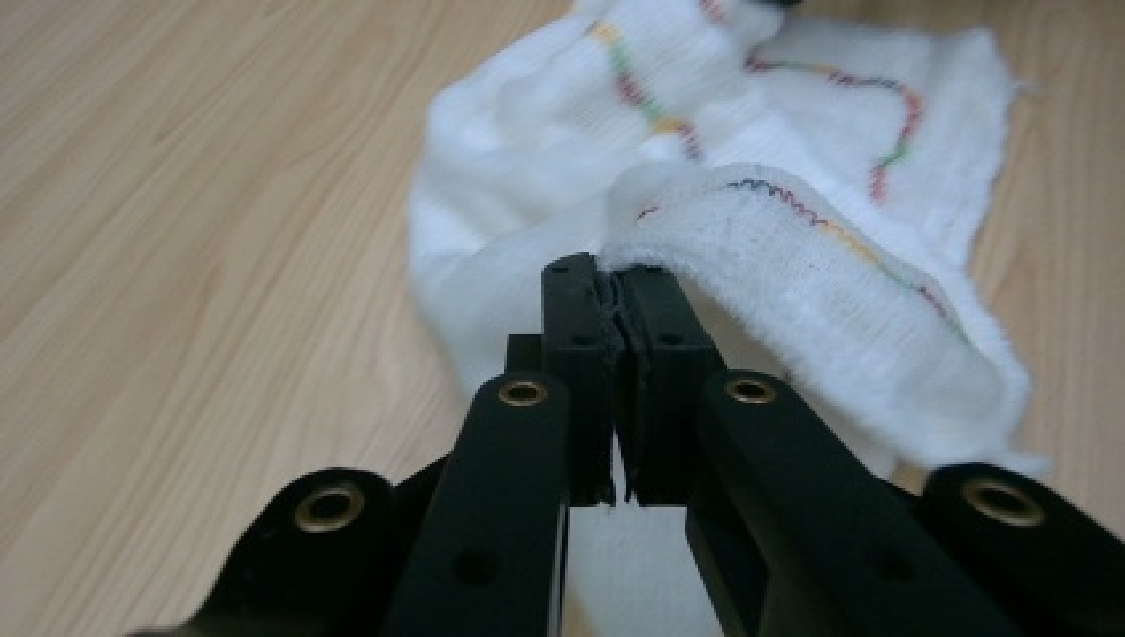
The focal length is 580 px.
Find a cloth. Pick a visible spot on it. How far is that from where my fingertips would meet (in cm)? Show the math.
Where the fingertips would meet: at (614, 329), depth ~ 11.2 cm
Cloth: at (736, 144), depth ~ 17.9 cm
Forward = object depth - fingertip depth = 17.9 - 11.2 = 6.7 cm
Right of the fingertips ~ 4.4 cm
Down from the fingertips ~ -5.6 cm
Total distance = sqrt(forward**2 + right**2 + down**2) = sqrt(6.7**2 + 4.4**2 + (-5.6)**2) = 9.8 cm
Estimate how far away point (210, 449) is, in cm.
16.3
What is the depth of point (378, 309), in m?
0.178
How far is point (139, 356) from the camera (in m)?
0.181
